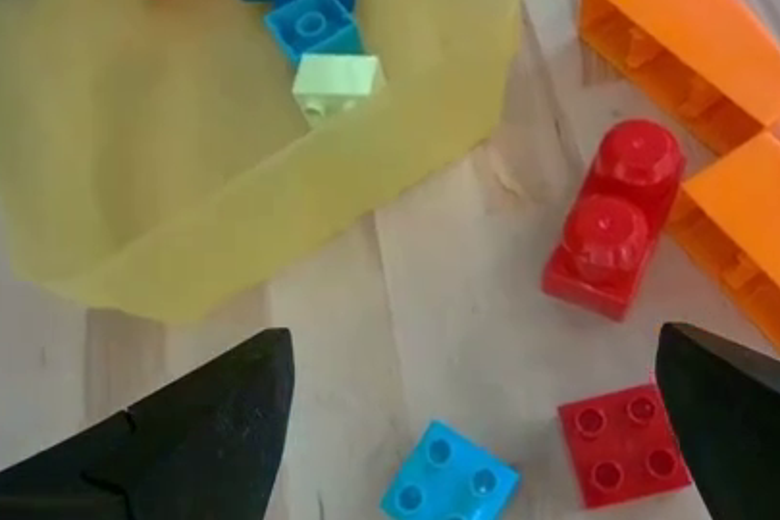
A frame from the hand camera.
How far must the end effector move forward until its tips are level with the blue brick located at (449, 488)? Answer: 55 millimeters.
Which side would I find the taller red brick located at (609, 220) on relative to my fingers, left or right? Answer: Right.
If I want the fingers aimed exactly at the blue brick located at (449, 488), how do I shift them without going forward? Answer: 5 millimeters to the left, then 76 millimeters down.
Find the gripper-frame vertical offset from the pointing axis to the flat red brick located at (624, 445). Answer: 63 millimeters down.
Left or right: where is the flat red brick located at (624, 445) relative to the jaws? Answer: Right.
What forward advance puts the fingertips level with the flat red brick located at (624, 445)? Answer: 59 millimeters.
